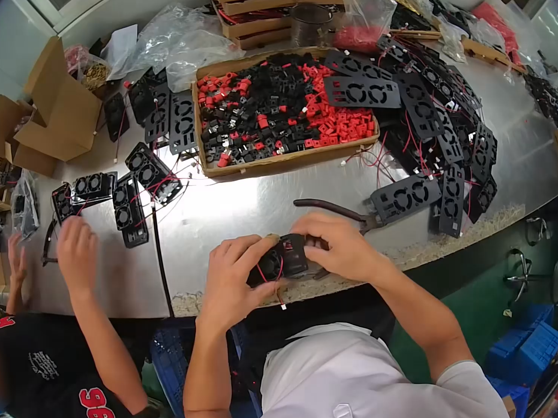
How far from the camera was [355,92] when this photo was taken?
1.109 feet

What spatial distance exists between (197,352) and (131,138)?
1.407 ft

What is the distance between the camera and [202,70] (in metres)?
0.41

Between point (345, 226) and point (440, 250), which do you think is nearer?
point (345, 226)

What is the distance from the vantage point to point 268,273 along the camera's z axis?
314 mm

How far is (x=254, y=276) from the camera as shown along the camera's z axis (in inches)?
12.32

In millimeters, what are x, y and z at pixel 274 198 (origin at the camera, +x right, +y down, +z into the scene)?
(-8, -17, 380)

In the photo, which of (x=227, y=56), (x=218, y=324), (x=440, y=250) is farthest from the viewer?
(x=227, y=56)

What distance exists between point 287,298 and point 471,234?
1.308 feet

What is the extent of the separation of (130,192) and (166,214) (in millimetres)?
90

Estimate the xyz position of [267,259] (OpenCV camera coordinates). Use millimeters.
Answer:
(-16, 70, 313)

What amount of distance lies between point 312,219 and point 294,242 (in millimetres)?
41

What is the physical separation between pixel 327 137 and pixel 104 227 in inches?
18.41

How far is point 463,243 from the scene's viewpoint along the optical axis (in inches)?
13.90

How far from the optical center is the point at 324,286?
1.141 ft

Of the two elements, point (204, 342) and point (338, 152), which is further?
point (338, 152)

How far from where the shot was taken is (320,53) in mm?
415

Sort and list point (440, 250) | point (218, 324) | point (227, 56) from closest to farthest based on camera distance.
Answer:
1. point (218, 324)
2. point (440, 250)
3. point (227, 56)

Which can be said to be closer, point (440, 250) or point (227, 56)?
point (440, 250)

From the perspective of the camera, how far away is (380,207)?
346 millimetres

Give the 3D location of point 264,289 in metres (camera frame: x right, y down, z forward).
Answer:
(-0.021, 0.111, 0.305)

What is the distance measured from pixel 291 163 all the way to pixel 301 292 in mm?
207

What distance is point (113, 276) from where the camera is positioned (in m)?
0.36
